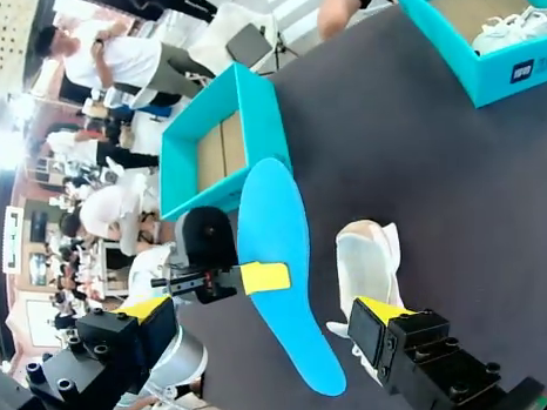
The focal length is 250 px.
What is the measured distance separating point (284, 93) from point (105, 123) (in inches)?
192.21

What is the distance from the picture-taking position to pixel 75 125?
4310 mm

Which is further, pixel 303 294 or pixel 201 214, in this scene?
pixel 201 214

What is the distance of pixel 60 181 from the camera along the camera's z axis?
4196 millimetres

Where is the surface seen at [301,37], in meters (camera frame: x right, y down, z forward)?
(0.228, -1.313, 1.605)

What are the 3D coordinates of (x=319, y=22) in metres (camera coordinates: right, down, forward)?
(0.203, -0.767, 0.824)

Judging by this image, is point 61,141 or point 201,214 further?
point 61,141

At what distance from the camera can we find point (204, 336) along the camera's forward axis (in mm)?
694

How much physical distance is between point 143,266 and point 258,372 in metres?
0.419

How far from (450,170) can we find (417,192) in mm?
71

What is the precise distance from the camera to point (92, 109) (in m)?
3.653

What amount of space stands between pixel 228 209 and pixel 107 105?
2.719 meters

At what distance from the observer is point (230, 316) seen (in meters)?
0.623

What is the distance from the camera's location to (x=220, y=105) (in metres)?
0.656

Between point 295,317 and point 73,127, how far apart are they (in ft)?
21.695

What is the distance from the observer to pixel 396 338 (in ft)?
0.217

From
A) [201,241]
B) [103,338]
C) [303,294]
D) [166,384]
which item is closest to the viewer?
[103,338]

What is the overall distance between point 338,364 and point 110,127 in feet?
17.121

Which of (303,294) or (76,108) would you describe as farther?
(76,108)

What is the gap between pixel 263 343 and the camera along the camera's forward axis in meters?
0.539

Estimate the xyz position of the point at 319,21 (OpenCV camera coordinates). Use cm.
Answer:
(20.3, -77.2, 82.1)

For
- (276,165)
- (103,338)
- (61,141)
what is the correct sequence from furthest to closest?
(61,141) → (276,165) → (103,338)

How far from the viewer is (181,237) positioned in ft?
0.867
